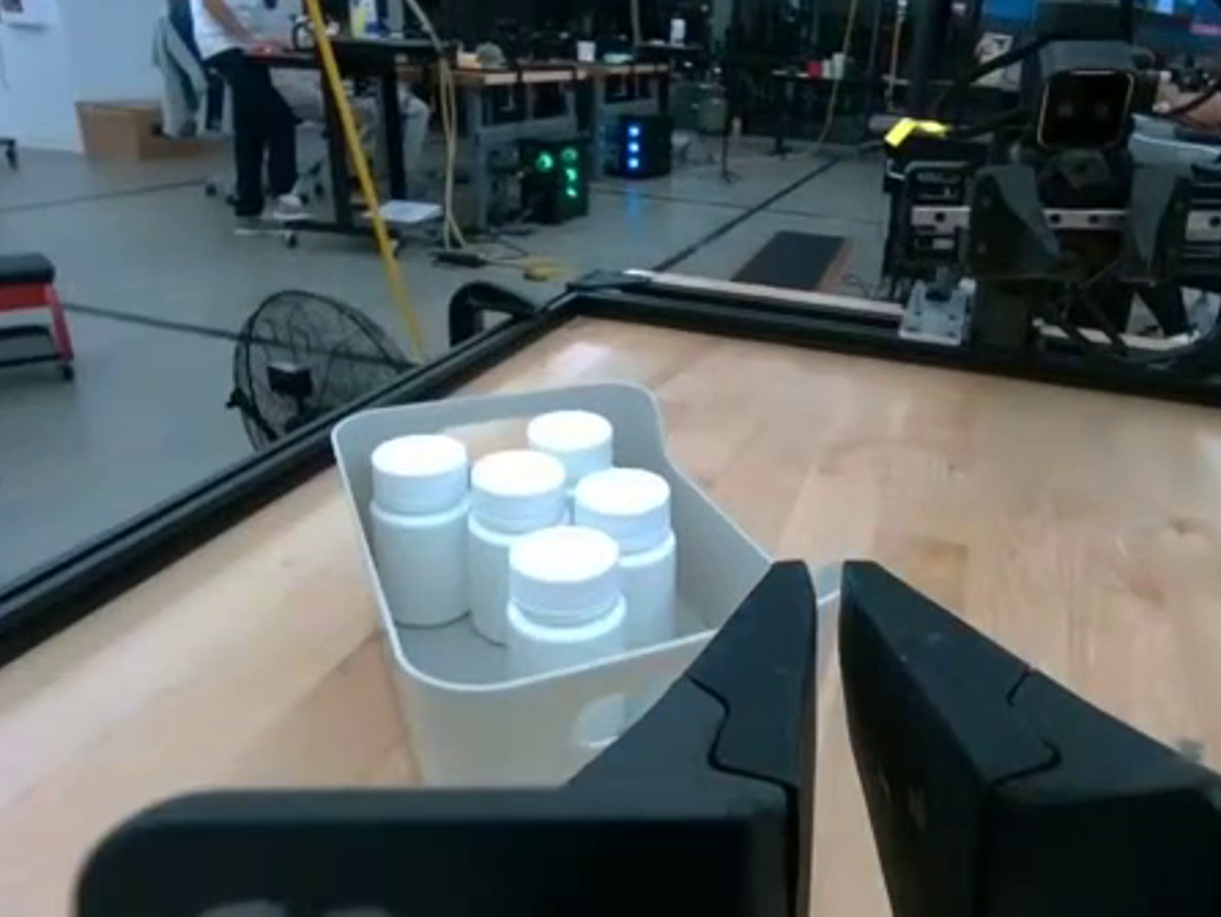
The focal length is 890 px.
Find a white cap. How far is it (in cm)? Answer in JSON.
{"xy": [417, 461], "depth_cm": 34.7}
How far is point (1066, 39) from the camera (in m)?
0.50
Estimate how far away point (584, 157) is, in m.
5.34
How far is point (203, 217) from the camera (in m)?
4.88
